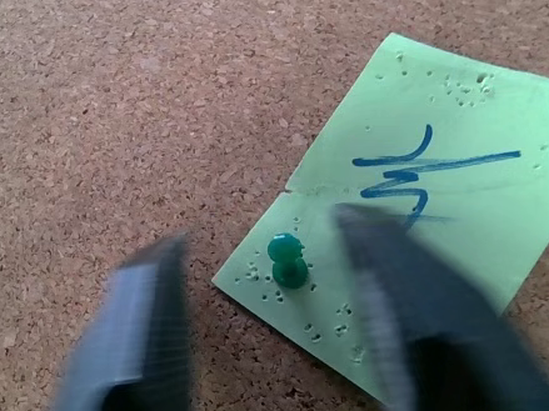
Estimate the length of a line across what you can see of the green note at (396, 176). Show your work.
Physical size ≈ 5.7 cm
Opposite edges: (325, 125), (529, 271)
Size in the image = √((529 - 325)² + (271 - 125)²) = 251 px
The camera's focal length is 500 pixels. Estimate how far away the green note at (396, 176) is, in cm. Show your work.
Distance = focal length × physical size / size in the image = 500 × 5.7 / 251 = 11.4 cm
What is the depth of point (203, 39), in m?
0.149
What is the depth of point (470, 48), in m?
0.132
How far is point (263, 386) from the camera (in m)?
0.102
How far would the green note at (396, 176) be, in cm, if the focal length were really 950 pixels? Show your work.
Distance = focal length × physical size / size in the image = 950 × 5.7 / 251 = 21.6 cm
